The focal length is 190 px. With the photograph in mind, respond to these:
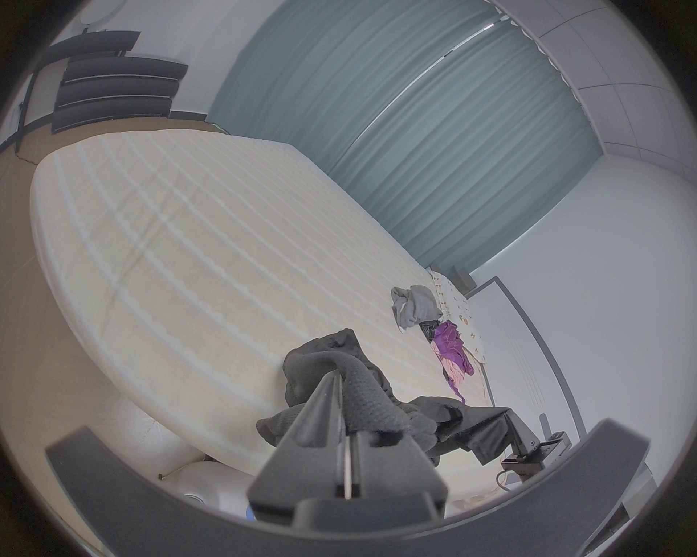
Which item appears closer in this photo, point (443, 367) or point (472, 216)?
point (443, 367)

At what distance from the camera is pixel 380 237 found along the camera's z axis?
1148 mm

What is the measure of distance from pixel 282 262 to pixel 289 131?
1696mm

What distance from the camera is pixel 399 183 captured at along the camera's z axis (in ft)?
4.927

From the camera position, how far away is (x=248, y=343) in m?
0.275

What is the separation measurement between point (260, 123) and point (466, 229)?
2.259 m

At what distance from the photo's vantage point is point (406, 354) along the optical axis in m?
0.565

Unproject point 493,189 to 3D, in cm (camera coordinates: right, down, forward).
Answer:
(129.3, -79.6, 131.7)

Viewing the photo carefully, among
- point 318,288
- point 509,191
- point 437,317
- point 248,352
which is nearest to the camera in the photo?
point 248,352

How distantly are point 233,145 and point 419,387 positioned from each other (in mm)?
1148

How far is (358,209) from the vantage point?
1.233m

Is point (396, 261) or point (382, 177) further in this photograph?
point (382, 177)

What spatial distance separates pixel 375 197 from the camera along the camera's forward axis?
5.282ft

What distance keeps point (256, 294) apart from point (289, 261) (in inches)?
5.62

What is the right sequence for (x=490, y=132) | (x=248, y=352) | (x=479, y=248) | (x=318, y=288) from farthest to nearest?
(x=479, y=248) → (x=490, y=132) → (x=318, y=288) → (x=248, y=352)

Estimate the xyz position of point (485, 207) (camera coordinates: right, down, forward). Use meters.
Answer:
(1.259, -0.647, 1.428)

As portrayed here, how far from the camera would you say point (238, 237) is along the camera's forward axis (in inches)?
15.21

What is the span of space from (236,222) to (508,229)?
2.160 m

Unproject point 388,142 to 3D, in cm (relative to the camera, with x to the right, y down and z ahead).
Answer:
(33.3, -112.8, 133.1)

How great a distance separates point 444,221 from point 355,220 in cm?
105.4

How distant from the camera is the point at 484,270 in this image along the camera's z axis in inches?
63.65

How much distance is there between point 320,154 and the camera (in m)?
1.501
